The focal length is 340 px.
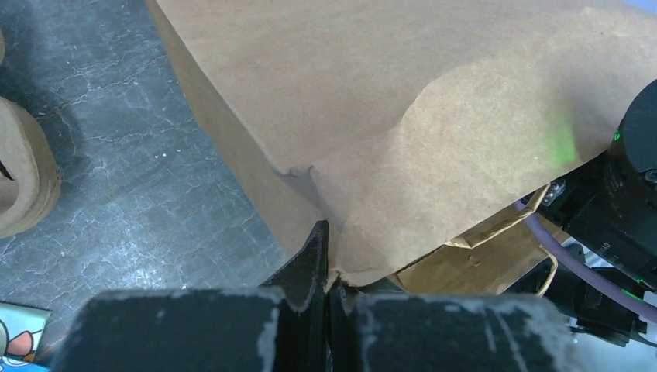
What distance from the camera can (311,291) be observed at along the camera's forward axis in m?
0.076

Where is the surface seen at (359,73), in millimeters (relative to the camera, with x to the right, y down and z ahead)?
(13, -57, 166)

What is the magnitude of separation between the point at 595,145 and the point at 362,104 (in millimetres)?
117

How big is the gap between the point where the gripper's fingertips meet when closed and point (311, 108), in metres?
0.056

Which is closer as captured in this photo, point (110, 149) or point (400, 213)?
point (400, 213)

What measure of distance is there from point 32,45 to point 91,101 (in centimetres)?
6.2

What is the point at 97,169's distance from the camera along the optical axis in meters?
0.306

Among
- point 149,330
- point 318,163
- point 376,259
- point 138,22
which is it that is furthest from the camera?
point 138,22

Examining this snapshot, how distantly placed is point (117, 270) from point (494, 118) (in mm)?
337

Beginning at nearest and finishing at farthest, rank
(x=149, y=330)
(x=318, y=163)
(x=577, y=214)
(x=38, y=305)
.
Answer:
(x=149, y=330) → (x=318, y=163) → (x=577, y=214) → (x=38, y=305)

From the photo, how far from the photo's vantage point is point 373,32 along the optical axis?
0.182 meters

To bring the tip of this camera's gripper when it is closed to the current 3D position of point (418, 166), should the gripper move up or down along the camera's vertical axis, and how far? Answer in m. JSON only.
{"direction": "up", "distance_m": 0.027}

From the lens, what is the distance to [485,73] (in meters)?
0.168

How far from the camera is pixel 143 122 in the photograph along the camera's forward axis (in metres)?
0.321

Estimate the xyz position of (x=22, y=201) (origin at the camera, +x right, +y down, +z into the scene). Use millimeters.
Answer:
(-207, 9, 221)

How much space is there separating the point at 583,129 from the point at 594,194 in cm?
3.5

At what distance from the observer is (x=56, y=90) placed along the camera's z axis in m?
0.295

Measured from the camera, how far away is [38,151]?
23.6cm

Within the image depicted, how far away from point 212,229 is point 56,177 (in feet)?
0.442

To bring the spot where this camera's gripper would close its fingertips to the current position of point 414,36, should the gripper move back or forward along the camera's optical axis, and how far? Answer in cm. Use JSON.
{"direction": "forward", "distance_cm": 3.2}

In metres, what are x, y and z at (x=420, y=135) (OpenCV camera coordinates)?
(0.038, -0.023, 0.148)

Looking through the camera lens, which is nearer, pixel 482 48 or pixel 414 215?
pixel 414 215

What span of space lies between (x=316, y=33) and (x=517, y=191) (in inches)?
5.07

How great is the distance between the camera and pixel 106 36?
1.018 feet

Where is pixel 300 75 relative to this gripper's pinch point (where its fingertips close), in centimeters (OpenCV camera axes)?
(-1.5, -7.3, 1.6)

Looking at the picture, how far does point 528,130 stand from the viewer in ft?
0.535

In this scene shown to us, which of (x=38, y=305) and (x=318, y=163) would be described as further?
(x=38, y=305)
